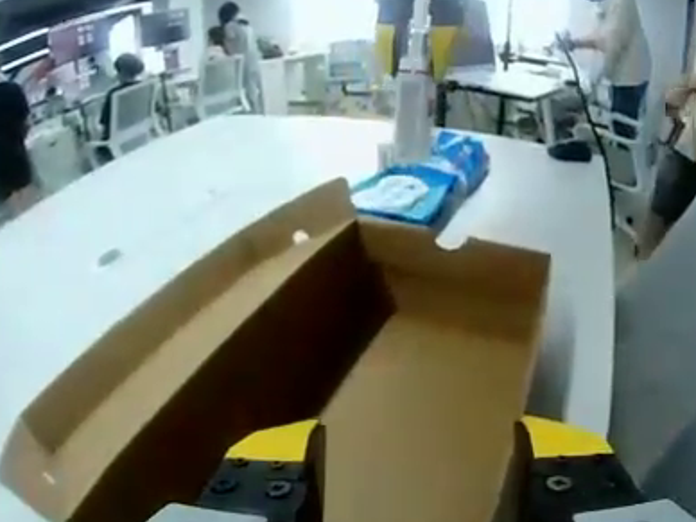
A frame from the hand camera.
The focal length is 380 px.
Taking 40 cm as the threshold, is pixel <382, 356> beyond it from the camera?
No.
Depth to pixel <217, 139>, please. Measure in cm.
92.4 cm.
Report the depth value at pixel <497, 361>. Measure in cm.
27.3 cm.
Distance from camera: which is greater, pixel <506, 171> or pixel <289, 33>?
Pixel <289, 33>.
